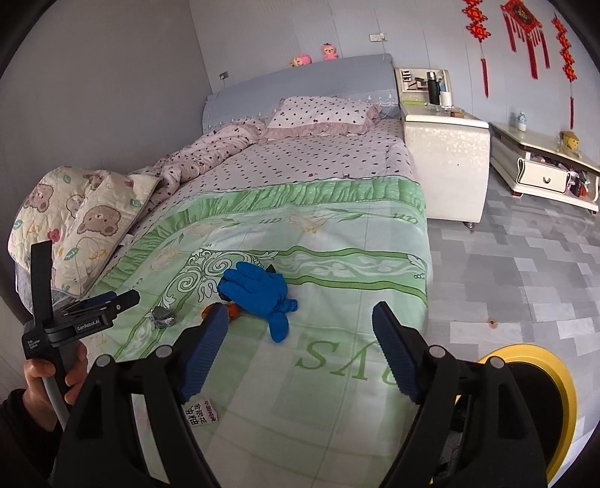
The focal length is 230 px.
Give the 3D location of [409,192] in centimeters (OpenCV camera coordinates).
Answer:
(31.0, -14.6, 59.8)

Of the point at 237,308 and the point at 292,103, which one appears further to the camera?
the point at 292,103

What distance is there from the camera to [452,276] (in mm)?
871

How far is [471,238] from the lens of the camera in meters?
1.013

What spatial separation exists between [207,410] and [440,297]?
35.89 inches

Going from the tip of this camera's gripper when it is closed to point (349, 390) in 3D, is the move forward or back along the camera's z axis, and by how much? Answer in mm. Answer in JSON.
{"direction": "forward", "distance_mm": 117}

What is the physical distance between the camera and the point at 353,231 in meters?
0.503

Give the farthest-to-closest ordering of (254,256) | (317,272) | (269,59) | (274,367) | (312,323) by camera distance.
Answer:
(269,59)
(254,256)
(317,272)
(312,323)
(274,367)

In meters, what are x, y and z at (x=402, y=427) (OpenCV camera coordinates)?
(0.126, 0.228, 0.198)

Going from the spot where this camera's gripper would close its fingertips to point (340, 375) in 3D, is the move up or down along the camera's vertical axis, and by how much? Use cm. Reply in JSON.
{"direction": "down", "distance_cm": 13.7}

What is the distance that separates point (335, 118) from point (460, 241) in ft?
3.546

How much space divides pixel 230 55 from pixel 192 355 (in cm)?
289.9

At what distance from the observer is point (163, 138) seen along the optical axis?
5.867 ft

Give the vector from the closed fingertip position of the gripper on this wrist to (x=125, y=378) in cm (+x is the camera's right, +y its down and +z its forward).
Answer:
(-6.6, 1.3, -7.4)

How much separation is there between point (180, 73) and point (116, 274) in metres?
2.347

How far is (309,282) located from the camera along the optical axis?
0.412 metres

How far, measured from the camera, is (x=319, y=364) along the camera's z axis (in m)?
0.286

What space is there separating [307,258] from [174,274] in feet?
1.194

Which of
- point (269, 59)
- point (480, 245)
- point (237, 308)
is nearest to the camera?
point (237, 308)

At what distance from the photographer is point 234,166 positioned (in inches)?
48.21

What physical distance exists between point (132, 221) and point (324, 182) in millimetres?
873

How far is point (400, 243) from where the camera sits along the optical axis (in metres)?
0.436

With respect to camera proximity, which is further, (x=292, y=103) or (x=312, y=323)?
(x=292, y=103)

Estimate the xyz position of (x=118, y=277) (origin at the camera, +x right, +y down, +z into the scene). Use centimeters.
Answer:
(-62.1, 11.3, 59.5)

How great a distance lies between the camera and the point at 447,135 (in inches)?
33.22

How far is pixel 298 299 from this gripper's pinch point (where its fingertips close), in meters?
0.271
